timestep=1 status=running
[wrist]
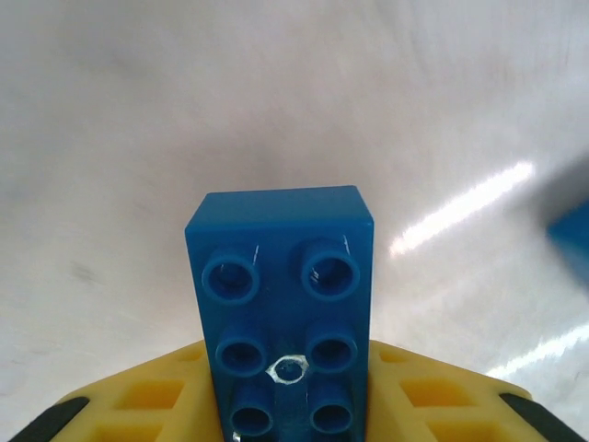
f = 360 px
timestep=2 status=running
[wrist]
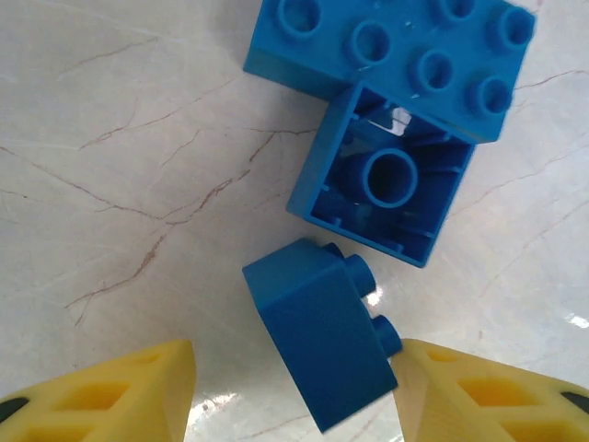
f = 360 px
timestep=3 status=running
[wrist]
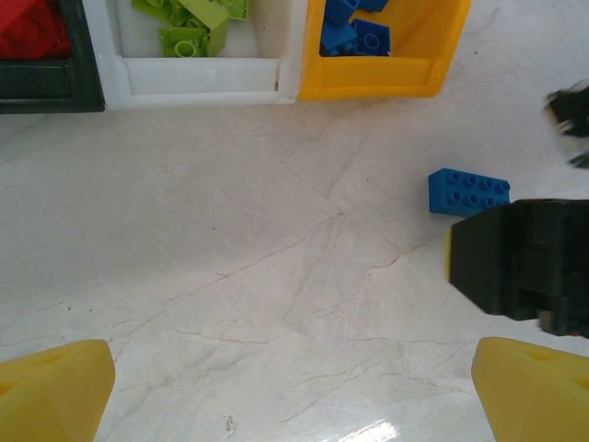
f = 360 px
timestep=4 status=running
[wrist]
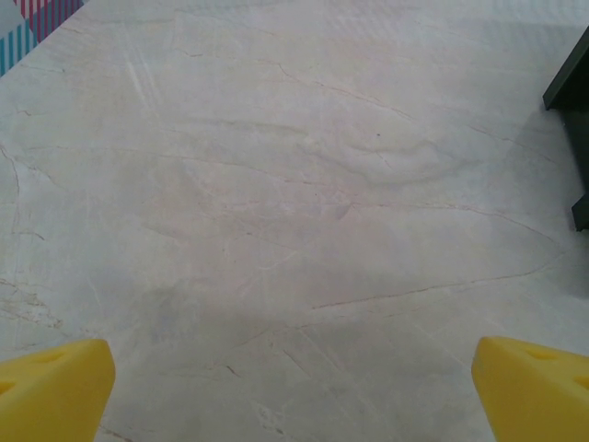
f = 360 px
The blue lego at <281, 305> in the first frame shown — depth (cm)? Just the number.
6.5

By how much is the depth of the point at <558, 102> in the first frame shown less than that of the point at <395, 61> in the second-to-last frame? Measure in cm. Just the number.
15.6

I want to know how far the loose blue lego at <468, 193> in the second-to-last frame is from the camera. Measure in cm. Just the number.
28.4

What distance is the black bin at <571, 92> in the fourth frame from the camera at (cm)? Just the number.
20.7

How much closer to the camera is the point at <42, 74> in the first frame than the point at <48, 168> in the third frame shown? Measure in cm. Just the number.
11.4

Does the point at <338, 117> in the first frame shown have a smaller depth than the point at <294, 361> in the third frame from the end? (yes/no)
no

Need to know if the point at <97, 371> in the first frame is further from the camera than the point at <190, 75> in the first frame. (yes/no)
yes

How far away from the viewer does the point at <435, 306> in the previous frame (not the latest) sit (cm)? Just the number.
27.5

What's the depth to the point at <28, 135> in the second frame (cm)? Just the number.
8.3

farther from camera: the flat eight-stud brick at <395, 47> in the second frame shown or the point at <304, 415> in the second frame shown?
point at <304, 415> in the second frame shown

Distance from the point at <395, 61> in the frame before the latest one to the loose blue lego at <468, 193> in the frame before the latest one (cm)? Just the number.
11.6

